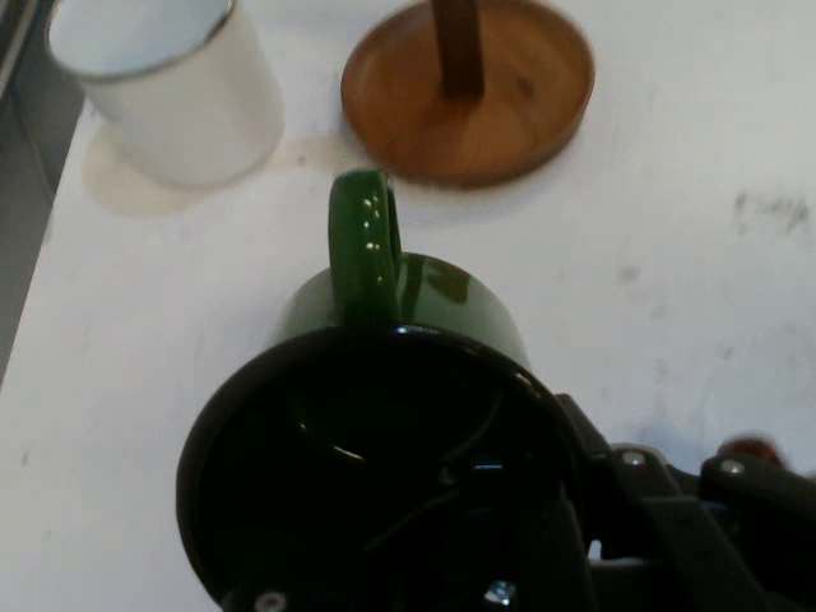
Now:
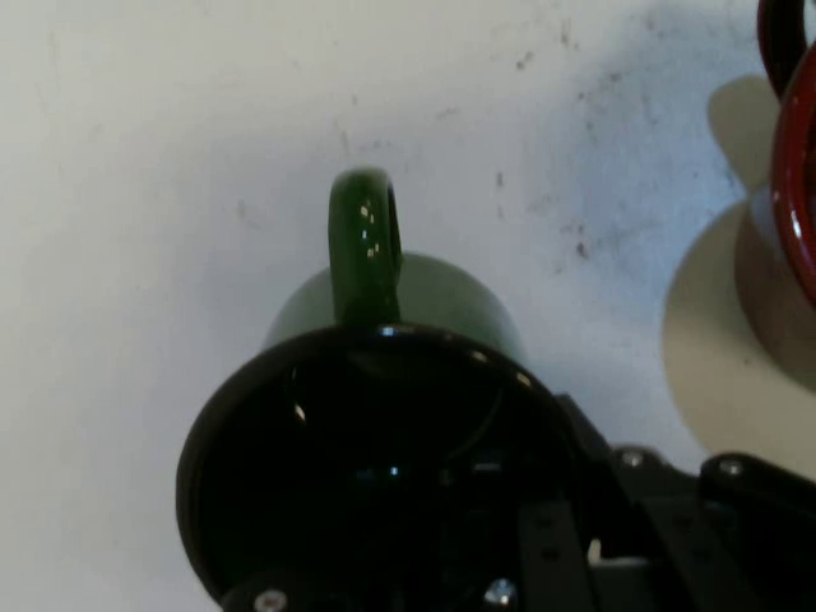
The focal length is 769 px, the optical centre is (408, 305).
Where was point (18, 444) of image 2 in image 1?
out of view
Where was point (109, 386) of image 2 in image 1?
out of view
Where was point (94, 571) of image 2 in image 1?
out of view
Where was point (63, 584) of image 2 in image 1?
out of view
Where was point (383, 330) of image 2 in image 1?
moved
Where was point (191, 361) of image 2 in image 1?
out of view
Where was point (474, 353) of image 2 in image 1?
moved
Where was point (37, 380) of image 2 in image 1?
out of view
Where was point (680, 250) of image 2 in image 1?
out of view
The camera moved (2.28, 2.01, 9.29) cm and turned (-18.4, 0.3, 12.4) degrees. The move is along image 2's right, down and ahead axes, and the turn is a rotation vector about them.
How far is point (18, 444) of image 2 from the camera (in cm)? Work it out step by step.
Same point in image 1: out of view, so can't triangulate
Depth by eye ≈ 29.4 cm
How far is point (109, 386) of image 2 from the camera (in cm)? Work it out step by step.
Same point in image 1: out of view, so can't triangulate
Depth by eye ≈ 28.9 cm
